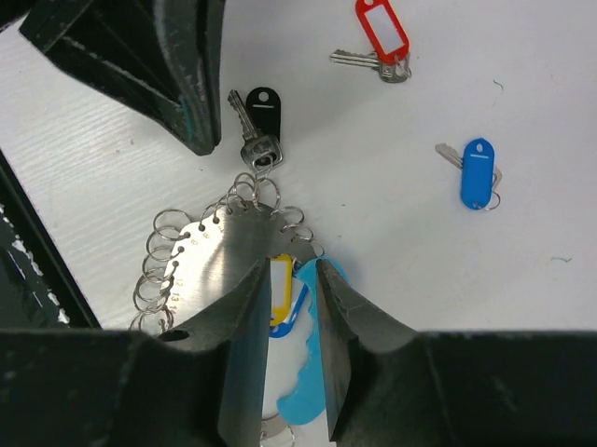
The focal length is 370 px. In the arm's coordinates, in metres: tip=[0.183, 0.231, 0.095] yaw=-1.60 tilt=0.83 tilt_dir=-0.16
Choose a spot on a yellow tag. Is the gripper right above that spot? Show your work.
Yellow tag: at (281, 264)
Where the gripper would land: (275, 242)
Gap right in the picture ~ 0.003 m
Gap up in the picture ~ -0.014 m
Picture right, in the arm's axes = (cos(yaw), sin(yaw)) = (cos(-1.60), sin(-1.60)) = (-0.029, -1.000)
Picture up, in the arm's axes = (-sin(yaw), cos(yaw)) = (1.000, -0.029)
Move = gap right * picture right + gap up * picture up = 0.003 * (-0.029, -1.000) + (-0.014) * (1.000, -0.029) = (-0.014, -0.003) m
Target = tip + move = (0.183, 0.231) + (-0.014, -0.003) = (0.169, 0.228) m
Length of the move = sqrt((-0.014)**2 + (-0.003)**2) = 0.014 m
Lined up (within 0.02 m)? 0.014 < 0.02, so yes
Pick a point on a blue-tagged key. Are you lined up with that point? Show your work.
Blue-tagged key: at (476, 191)
Where the gripper would land: (275, 242)
Gap right in the picture ~ 0.135 m
Gap up in the picture ~ 0.033 m
Picture right, in the arm's axes = (cos(yaw), sin(yaw)) = (cos(-1.60), sin(-1.60)) = (-0.029, -1.000)
Picture up, in the arm's axes = (-sin(yaw), cos(yaw)) = (1.000, -0.029)
Move = gap right * picture right + gap up * picture up = 0.135 * (-0.029, -1.000) + 0.033 * (1.000, -0.029) = (0.029, -0.136) m
Target = tip + move = (0.183, 0.231) + (0.029, -0.136) = (0.212, 0.095) m
Length of the move = sqrt(0.029**2 + (-0.136)**2) = 0.139 m
Lined up (within 0.02 m)? 0.139 >= 0.02, so no
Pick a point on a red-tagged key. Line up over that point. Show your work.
Red-tagged key: at (380, 22)
Where the gripper would land: (275, 242)
Gap right in the picture ~ 0.067 m
Gap up in the picture ~ 0.140 m
Picture right, in the arm's axes = (cos(yaw), sin(yaw)) = (cos(-1.60), sin(-1.60)) = (-0.029, -1.000)
Picture up, in the arm's axes = (-sin(yaw), cos(yaw)) = (1.000, -0.029)
Move = gap right * picture right + gap up * picture up = 0.067 * (-0.029, -1.000) + 0.140 * (1.000, -0.029) = (0.138, -0.071) m
Target = tip + move = (0.183, 0.231) + (0.138, -0.071) = (0.321, 0.160) m
Length of the move = sqrt(0.138**2 + (-0.071)**2) = 0.155 m
Lined up before moving (within 0.02 m)? 0.155 >= 0.02, so no
